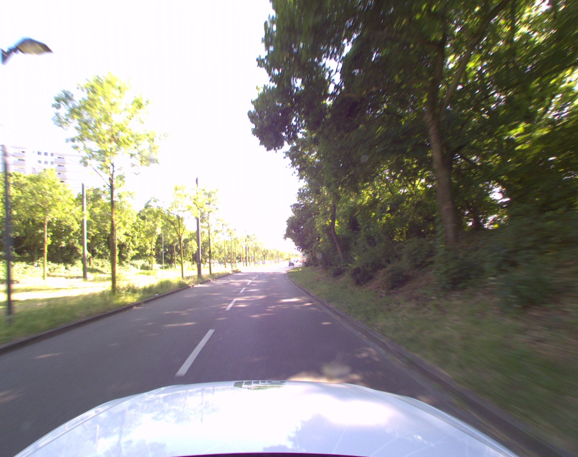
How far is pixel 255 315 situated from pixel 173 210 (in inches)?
518

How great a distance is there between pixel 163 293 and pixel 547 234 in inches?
514

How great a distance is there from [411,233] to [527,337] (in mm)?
13607

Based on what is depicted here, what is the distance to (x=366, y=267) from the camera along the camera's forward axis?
1390cm

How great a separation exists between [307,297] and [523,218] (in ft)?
26.6

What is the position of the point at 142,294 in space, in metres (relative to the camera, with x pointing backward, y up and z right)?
(-11.57, -2.52, -5.72)

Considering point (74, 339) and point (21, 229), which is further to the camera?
point (21, 229)

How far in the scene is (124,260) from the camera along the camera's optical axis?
194 feet

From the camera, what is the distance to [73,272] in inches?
1527

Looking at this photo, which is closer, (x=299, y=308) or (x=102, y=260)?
(x=299, y=308)

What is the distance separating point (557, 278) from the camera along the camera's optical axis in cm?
571

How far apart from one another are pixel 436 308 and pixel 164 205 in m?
17.2

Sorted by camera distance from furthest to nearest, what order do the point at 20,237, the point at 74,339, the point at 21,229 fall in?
the point at 20,237 > the point at 21,229 > the point at 74,339

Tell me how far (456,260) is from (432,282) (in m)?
1.24

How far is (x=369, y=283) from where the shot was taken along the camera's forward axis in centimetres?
1272

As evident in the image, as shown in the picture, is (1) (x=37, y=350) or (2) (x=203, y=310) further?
(2) (x=203, y=310)

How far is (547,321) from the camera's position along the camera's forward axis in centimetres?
479

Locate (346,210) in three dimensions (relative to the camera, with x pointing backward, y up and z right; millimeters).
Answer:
(-25947, 1307, 4360)

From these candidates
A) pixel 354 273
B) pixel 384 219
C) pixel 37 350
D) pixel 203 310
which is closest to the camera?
pixel 37 350

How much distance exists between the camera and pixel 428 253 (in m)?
10.4

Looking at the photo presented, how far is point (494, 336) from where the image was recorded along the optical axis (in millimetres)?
4848

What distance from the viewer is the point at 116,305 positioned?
940cm

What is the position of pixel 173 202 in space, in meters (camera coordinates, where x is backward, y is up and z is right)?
(-23.08, 1.89, -8.73)
